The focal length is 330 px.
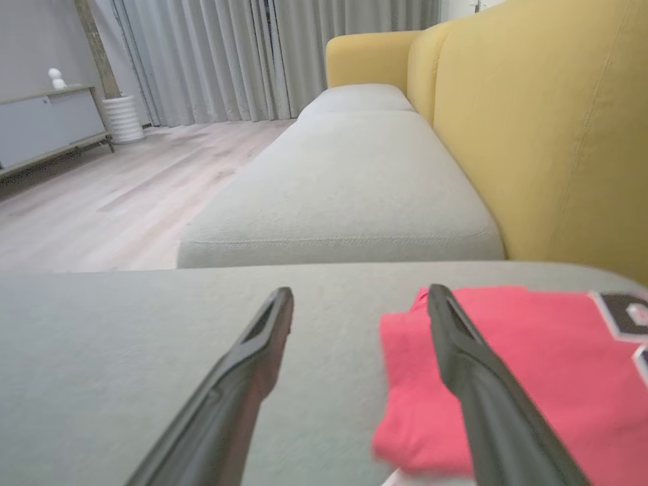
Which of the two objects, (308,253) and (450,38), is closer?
(308,253)

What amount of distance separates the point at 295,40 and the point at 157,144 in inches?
62.40

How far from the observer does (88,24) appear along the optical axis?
2839 mm

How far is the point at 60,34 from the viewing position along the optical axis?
9.260 ft

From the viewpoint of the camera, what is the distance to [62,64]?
2827mm

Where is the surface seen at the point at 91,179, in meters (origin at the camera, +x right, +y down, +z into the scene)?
(-1.446, -0.390, 2.220)

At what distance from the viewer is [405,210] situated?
0.541 m

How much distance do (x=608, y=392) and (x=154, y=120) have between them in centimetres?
439.5

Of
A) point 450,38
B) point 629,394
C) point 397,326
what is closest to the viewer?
point 629,394

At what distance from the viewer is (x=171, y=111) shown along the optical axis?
3.773 metres

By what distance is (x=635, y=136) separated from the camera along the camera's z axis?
1.140ft

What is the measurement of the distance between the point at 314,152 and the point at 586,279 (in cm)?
64.7

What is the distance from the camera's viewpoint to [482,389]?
0.066m

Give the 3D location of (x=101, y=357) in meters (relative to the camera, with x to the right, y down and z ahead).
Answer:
(-0.179, 0.093, 0.275)

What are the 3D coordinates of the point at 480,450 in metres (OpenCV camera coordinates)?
(0.031, 0.042, 0.060)

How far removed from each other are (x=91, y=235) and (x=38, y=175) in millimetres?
1486

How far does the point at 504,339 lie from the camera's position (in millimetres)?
182

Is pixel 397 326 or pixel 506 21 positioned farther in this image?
pixel 506 21

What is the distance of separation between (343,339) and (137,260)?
1185 millimetres

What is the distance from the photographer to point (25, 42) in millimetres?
2531

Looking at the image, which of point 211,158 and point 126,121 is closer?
point 211,158

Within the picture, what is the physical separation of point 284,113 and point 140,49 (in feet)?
4.949

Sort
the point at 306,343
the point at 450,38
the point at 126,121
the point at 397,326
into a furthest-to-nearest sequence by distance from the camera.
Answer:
the point at 126,121
the point at 450,38
the point at 306,343
the point at 397,326
